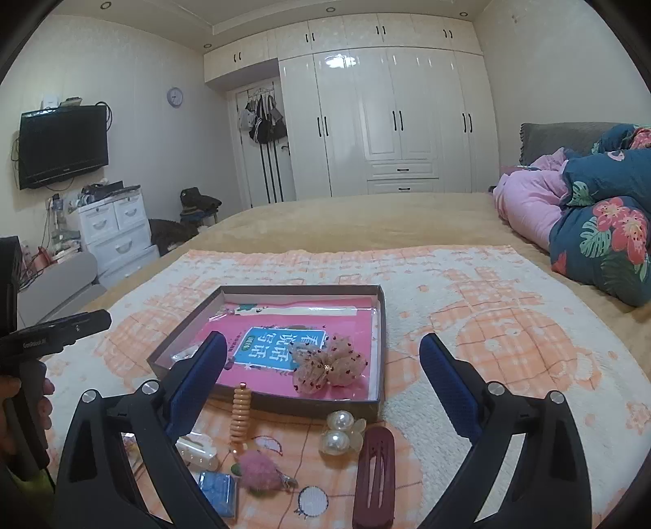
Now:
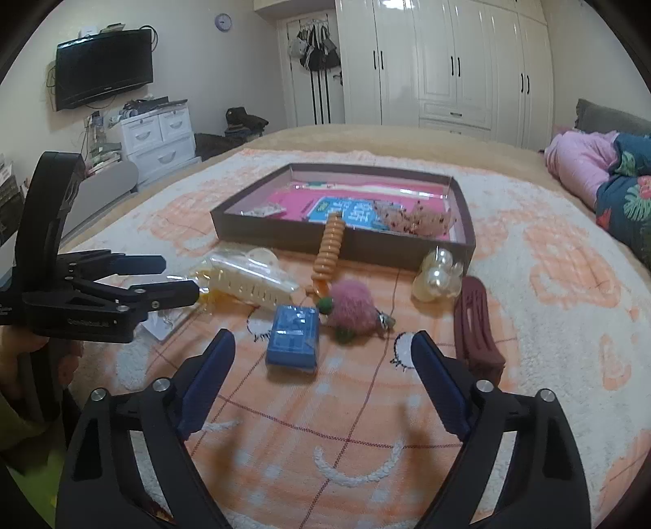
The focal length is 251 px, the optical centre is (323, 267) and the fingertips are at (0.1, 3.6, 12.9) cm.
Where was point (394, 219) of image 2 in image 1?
[302, 374]
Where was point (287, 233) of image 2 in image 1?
[209, 390]
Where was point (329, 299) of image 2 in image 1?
[238, 466]
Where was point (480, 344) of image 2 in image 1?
[371, 502]
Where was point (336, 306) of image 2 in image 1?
[242, 475]
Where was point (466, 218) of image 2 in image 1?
[384, 350]
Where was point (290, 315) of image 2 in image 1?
[209, 482]
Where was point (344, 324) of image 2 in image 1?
[252, 486]
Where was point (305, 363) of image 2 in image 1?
[224, 515]
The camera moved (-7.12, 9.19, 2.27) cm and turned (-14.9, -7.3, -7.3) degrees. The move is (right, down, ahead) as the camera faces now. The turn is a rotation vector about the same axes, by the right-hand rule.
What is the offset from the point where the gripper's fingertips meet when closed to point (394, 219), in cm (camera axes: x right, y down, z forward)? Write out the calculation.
In image 1: (302, 374)
Lens distortion: too large to triangulate
Estimated depth ≈ 24.9 cm
Right of the camera ≈ 7.4 cm
Down from the camera ≈ -5.0 cm
From the fingertips = (right, down, depth) − fingertips = (7.4, -5.0, 24.9) − (0.1, 3.6, 12.9) = (7.3, -8.6, 12.0) cm
If I closed now, would that point be between the fingertips? no
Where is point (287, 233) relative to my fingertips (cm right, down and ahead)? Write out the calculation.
In image 1: (209, 390)
Lens distortion: too large to triangulate
Estimated depth ≈ 25.9 cm
Right of the camera = (x − centre x) × depth ÷ focal length = (287 − 323) × 25.9 ÷ 251 = -3.7 cm
Down from the camera = (y − centre y) × depth ÷ focal length = (233 − 267) × 25.9 ÷ 251 = -3.5 cm
From the fingertips = (right, down, depth) − fingertips = (-3.7, -3.5, 25.9) − (0.1, 3.6, 12.9) = (-3.8, -7.1, 13.0) cm
If I closed now, would that point be between the fingertips? no
